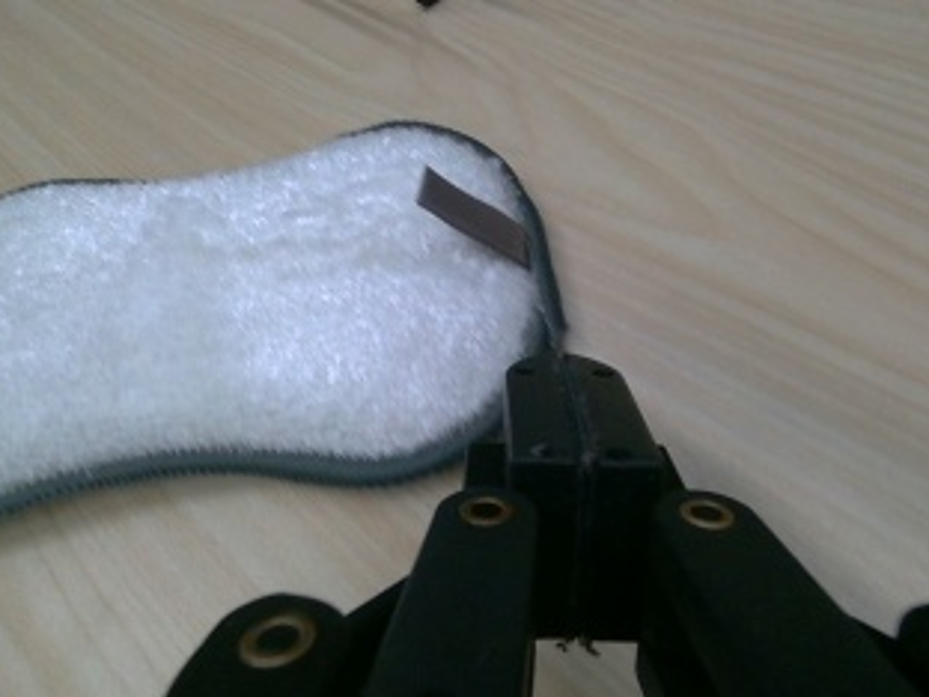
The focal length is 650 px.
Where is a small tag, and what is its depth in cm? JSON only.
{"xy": [445, 201], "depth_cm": 16.1}
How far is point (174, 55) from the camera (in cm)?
22.6
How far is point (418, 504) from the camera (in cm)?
13.6
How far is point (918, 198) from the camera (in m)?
0.161
